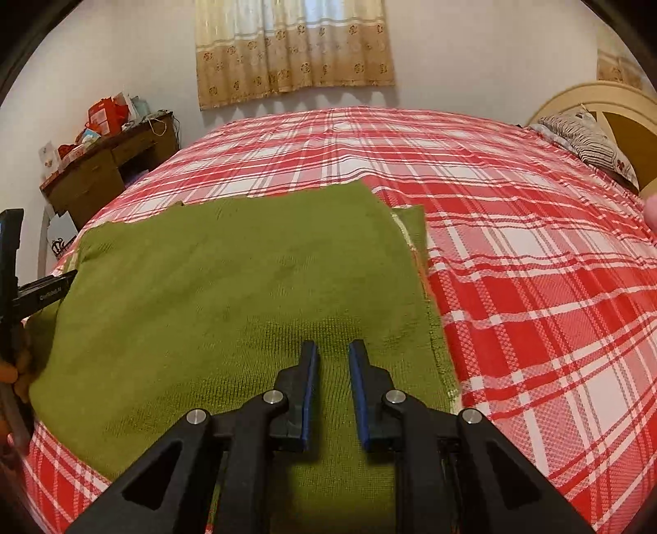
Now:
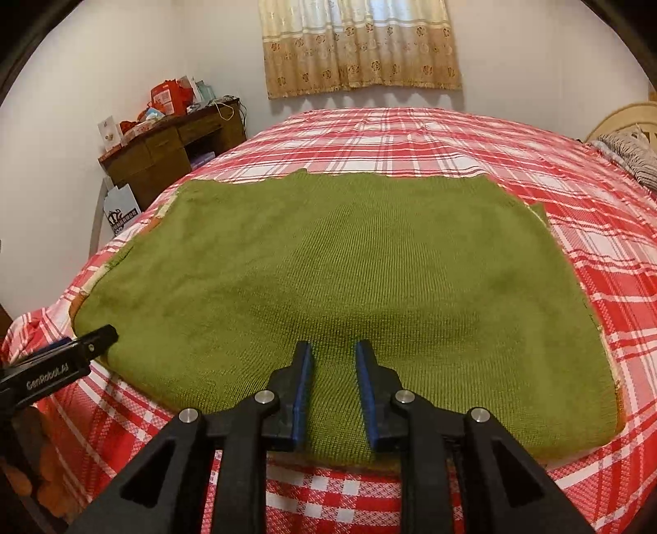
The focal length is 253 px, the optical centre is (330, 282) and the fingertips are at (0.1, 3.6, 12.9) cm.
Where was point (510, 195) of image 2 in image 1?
[382, 202]
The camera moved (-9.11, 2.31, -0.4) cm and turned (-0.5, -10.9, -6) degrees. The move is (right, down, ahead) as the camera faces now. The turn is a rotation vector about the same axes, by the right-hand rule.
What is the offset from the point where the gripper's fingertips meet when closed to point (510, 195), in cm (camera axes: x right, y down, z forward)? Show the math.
Same point in image 1: (382, 202)
Lens distortion: too large to triangulate
Depth ≈ 19.6 cm
Right of the camera ≈ 18.1 cm
Down from the camera ≈ -8.8 cm
From the fingertips = (right, down, depth) - fingertips = (18.1, -8.8, 19.6) - (0.1, 3.6, 12.9) = (18.0, -12.4, 6.7) cm
If I closed now, would that point be between the fingertips? no
